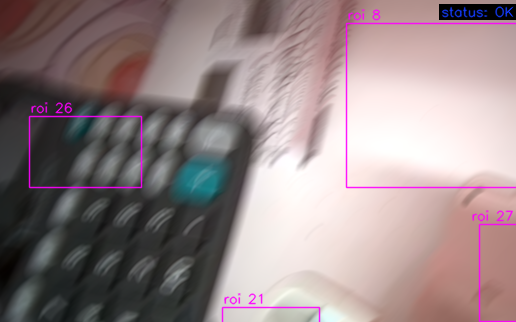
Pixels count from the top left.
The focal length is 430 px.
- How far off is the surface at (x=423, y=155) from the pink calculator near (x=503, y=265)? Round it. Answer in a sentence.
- I get 14 cm.
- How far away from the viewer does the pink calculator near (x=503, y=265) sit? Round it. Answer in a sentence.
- It's 33 cm away.
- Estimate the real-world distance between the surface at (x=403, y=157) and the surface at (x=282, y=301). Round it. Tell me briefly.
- Close to 21 cm.
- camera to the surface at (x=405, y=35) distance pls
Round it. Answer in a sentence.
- The depth is 50 cm.
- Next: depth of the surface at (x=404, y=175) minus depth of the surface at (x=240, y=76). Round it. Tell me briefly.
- Close to -14 cm.
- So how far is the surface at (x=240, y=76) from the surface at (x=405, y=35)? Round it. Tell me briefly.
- Close to 22 cm.
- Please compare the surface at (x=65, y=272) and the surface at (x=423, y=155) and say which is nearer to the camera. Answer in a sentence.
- The surface at (x=65, y=272) is the nearer one.
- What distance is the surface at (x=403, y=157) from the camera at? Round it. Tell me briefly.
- Estimated at 45 cm.
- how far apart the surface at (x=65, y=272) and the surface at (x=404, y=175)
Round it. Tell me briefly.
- approx 32 cm
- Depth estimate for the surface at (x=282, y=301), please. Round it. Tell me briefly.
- Estimated at 32 cm.
